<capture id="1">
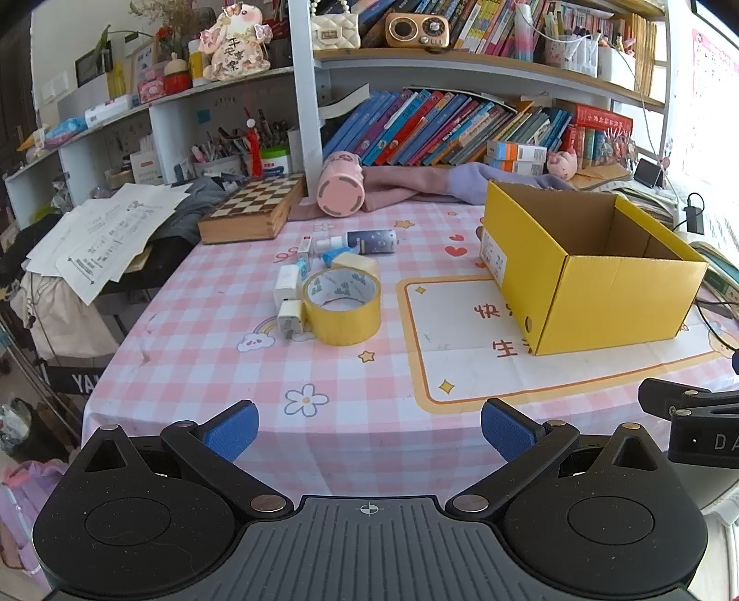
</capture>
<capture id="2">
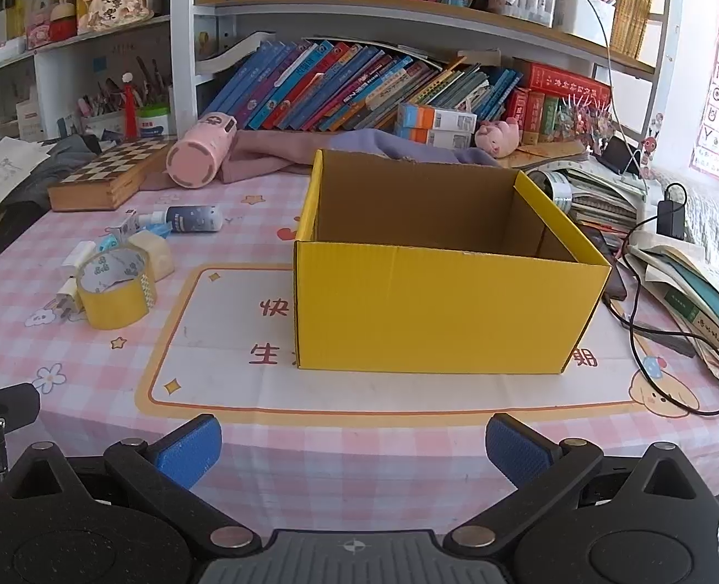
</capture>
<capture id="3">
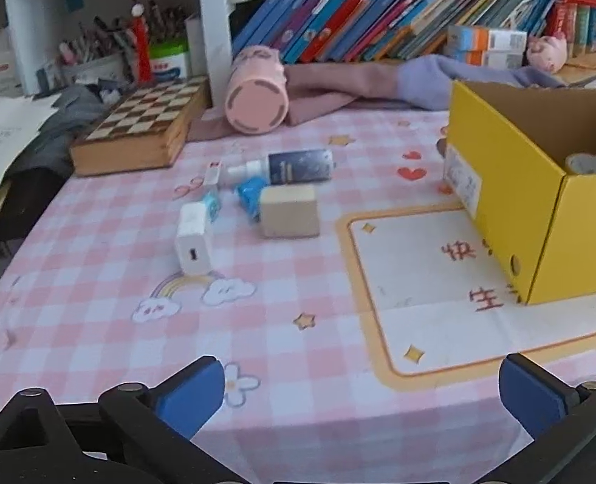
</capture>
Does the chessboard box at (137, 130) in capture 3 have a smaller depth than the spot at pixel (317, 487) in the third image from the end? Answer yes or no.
No
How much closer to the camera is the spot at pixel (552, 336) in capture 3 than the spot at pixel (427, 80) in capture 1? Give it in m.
0.477
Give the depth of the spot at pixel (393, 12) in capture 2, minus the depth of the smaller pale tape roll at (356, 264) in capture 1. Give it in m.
0.244
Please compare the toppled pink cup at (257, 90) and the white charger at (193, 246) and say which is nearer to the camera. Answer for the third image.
white charger
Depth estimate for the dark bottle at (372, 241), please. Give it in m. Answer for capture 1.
0.493
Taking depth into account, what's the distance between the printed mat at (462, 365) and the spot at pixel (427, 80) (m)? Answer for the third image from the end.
0.835
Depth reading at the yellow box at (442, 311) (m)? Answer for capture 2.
0.297
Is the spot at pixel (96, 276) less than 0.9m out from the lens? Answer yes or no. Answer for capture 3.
Yes
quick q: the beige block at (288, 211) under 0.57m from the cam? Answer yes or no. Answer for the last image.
Yes
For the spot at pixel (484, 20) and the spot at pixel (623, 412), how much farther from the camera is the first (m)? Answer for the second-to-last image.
0.296
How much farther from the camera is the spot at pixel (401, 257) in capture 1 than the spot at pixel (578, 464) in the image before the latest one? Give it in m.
0.427
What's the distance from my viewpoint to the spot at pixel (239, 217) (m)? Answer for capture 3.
0.465
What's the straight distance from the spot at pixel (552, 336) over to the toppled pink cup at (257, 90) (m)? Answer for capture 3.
0.468
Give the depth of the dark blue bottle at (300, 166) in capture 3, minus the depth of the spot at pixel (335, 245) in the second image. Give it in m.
0.230
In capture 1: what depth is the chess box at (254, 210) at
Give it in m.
0.559
